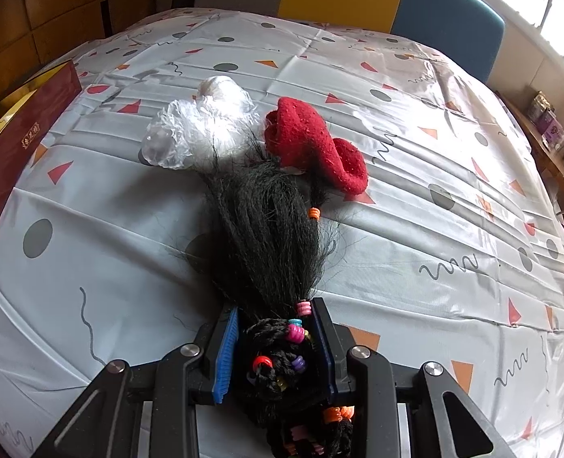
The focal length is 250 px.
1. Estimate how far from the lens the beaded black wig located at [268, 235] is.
Roughly 11.7 cm.
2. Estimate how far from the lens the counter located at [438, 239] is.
Roughly 16.5 cm.
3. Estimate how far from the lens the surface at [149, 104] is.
Roughly 19.9 cm.
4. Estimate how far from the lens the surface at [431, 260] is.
Roughly 15.4 cm.
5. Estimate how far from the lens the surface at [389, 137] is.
Roughly 22.2 cm.
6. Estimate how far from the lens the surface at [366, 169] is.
Roughly 17.2 cm.
